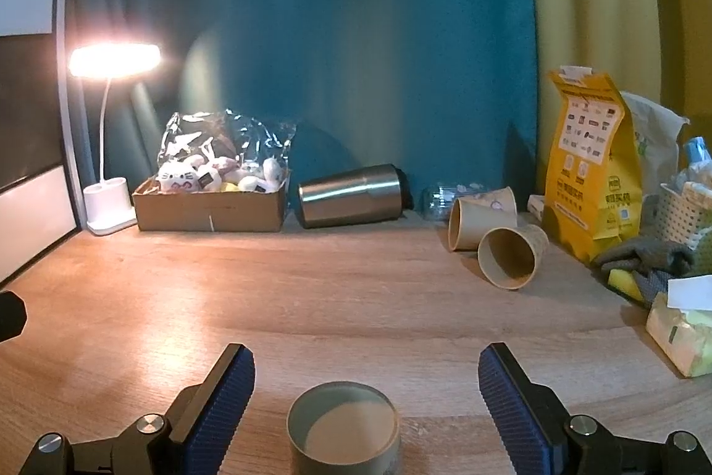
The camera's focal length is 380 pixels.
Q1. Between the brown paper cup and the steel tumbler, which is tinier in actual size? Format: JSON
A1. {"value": "brown paper cup"}

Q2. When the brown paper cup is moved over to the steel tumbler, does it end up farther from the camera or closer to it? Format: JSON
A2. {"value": "farther"}

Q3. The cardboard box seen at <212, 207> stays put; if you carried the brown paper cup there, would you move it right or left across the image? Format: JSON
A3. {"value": "left"}

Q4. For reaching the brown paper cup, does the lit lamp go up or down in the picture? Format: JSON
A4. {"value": "down"}

